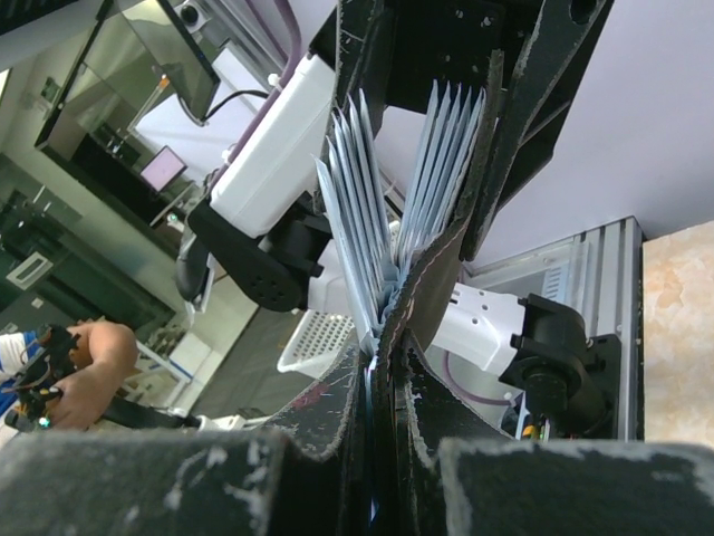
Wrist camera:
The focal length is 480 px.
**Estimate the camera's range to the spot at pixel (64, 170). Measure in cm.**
447.1

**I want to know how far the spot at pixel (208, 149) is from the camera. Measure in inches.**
133.8

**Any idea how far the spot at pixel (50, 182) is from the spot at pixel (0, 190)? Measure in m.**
0.418

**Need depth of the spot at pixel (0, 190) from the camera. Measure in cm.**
447.8

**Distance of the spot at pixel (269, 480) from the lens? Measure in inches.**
1.3

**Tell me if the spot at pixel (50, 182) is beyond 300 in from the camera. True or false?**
False.

